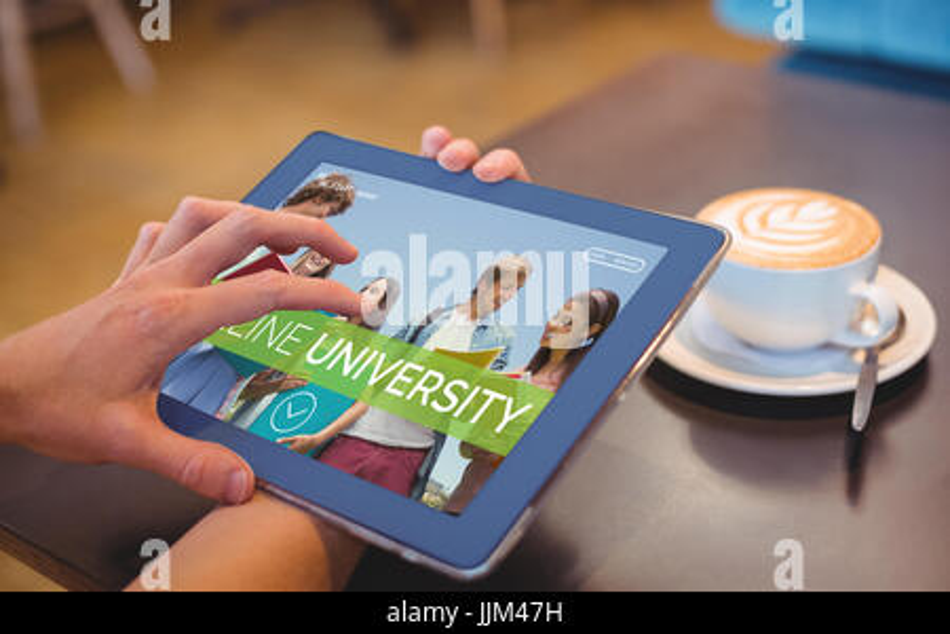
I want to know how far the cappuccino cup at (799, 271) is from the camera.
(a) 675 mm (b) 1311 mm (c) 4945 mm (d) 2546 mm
(a) 675 mm
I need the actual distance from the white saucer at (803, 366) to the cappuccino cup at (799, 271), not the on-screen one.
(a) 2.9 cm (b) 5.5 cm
(b) 5.5 cm
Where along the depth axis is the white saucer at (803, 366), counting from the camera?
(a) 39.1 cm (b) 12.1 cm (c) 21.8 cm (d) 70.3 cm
(d) 70.3 cm
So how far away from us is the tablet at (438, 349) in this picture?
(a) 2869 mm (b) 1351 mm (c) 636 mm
(c) 636 mm
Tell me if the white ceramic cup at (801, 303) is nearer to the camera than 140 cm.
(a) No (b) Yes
(b) Yes
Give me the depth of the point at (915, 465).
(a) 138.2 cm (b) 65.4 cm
(b) 65.4 cm
